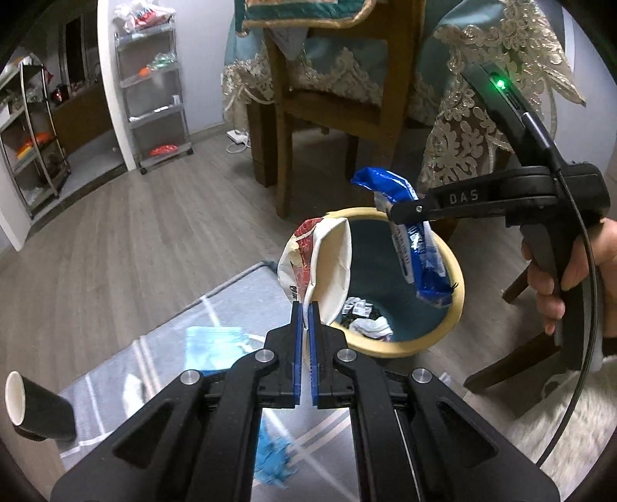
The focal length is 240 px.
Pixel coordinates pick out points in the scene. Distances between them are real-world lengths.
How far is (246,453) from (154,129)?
152.5 cm

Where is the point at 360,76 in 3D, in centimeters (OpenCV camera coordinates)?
(11.1, -35.3, 37.2)

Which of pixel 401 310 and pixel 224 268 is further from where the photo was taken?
pixel 224 268

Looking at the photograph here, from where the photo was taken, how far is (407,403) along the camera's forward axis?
2.43 inches

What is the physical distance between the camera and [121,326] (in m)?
0.49

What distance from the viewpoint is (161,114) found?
0.94 metres

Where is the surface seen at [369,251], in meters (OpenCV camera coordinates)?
(0.127, -0.001, 0.461)

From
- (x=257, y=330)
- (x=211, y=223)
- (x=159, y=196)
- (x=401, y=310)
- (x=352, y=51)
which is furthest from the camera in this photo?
(x=159, y=196)

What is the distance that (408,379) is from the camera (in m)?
0.07

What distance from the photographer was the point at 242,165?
3.478 ft

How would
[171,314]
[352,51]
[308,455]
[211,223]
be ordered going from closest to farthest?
[308,455] → [352,51] → [171,314] → [211,223]

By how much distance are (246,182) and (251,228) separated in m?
0.30

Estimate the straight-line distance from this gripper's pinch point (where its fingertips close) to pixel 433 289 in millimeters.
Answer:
118

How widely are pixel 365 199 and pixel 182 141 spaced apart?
44.10 inches

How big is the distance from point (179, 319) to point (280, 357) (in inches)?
10.81

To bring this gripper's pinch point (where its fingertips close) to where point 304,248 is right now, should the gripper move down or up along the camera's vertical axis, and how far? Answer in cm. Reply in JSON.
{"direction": "up", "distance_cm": 3.7}

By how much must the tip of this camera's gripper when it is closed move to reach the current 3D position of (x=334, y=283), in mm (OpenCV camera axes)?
(17, -17, 4)

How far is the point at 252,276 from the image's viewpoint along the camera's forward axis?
345 mm

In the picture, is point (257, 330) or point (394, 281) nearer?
point (257, 330)

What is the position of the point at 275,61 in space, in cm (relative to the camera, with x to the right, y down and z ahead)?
(-7.4, -46.9, 44.4)

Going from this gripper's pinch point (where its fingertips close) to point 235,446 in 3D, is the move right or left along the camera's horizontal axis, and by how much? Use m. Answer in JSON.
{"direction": "left", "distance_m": 0.017}

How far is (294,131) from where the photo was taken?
1372 mm

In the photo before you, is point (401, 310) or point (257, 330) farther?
point (401, 310)

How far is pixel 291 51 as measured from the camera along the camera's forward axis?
36.5cm

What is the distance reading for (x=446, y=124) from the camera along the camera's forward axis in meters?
0.27

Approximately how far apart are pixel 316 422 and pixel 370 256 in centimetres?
33.5

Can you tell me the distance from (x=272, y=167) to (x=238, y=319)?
0.71 meters
